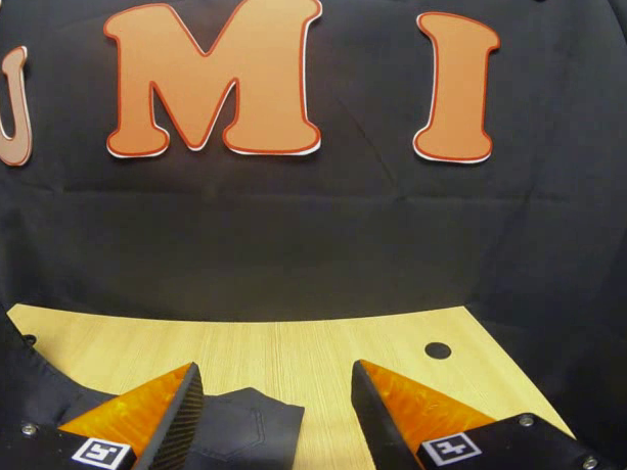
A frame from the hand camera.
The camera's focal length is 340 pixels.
more distant: point 503,78 or the dark jeans at 236,456	point 503,78
point 520,165 camera range	550 mm
more distant: the wooden table at 329,353 or point 88,35	the wooden table at 329,353
measured depth of point 30,278	557 mm
